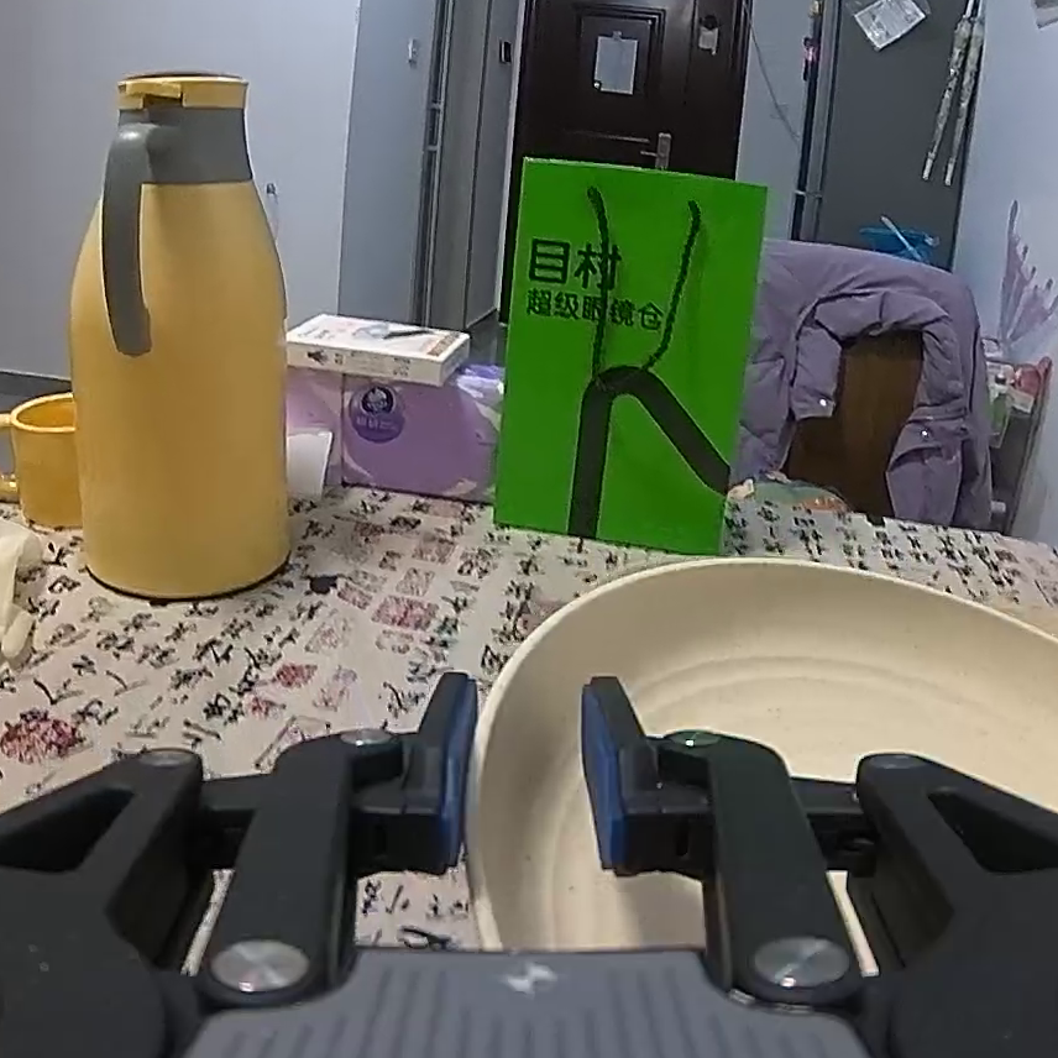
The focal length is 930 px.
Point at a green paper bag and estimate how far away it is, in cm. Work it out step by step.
Location: (637, 268)
Endpoints: (600, 538), (647, 170)
Span in pixels = √((647 − 600)² + (538 − 170)²) = 371 px
True span ≈ 26.5 cm
Distance from the camera = focal length × true span / span in pixels = 930 × 26.5 / 371 = 66.4 cm
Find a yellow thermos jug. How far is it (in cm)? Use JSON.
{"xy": [177, 291], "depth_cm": 47.6}
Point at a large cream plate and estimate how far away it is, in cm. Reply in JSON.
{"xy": [829, 664], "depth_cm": 20.4}
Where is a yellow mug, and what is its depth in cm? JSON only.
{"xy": [40, 430], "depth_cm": 58.4}
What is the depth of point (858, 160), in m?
2.874
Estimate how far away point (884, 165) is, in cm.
286.1
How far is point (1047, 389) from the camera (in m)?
1.945
